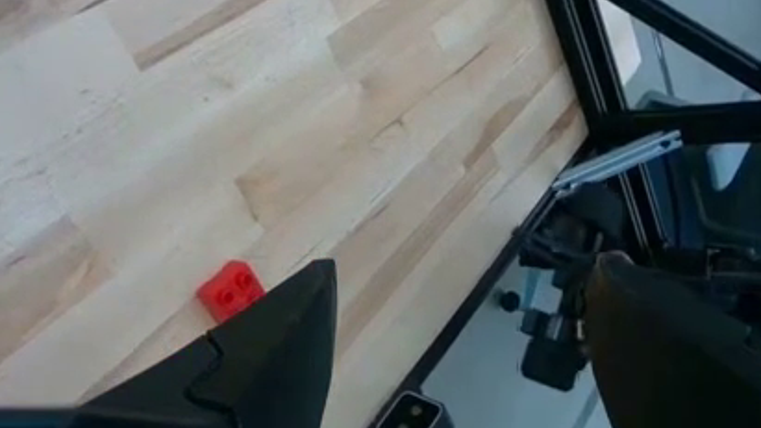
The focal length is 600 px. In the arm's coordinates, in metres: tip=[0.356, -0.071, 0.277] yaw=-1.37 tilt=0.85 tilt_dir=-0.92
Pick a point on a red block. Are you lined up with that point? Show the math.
Red block: at (228, 291)
Where the gripper would land if lowered straight down: (32, 210)
Gap right in the image ≈ 0.103 m
Gap up in the image ≈ -0.056 m
Image right, in the arm's axes = (cos(yaw), sin(yaw)) = (cos(-1.37), sin(-1.37)) = (0.199, -0.980)
Image up, in the arm's axes = (-sin(yaw), cos(yaw)) = (0.980, 0.199)
Move = gap right × image right + gap up × image up = 0.103 × (0.199, -0.980) + (-0.056) × (0.980, 0.199) = (-0.034, -0.112) m
Target = tip + move = (0.356, -0.071) + (-0.034, -0.112) = (0.322, -0.183) m
Distance to move = √((-0.034)² + (-0.112)²) = 0.117 m
Lined up (within 0.02 m)? 0.117 ≥ 0.02, so no
